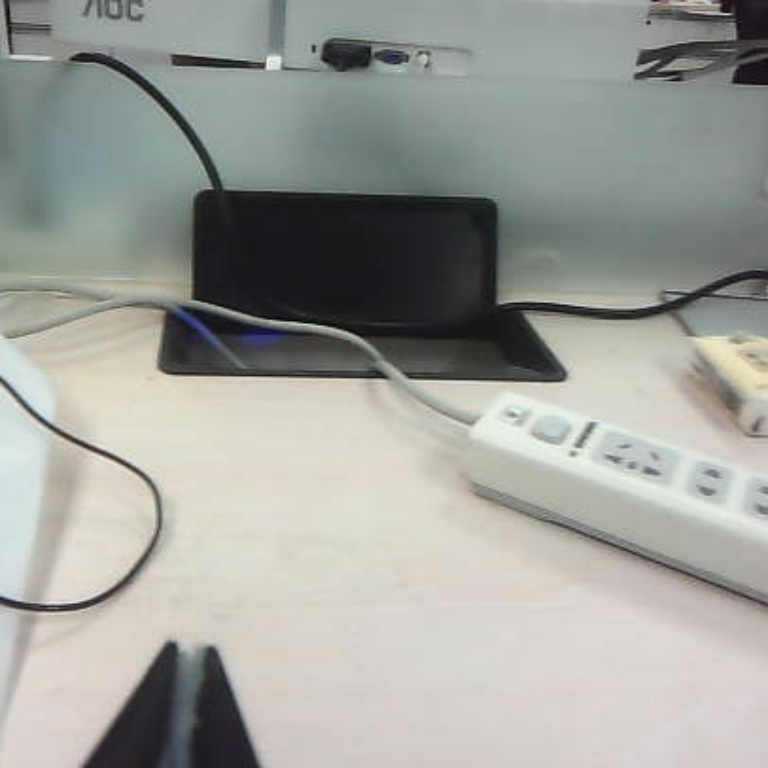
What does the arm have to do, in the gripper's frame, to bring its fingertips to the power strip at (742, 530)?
Right: 20.5 centimetres, down: 17.7 centimetres, forward: 21.3 centimetres

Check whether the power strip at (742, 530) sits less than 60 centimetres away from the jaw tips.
Yes

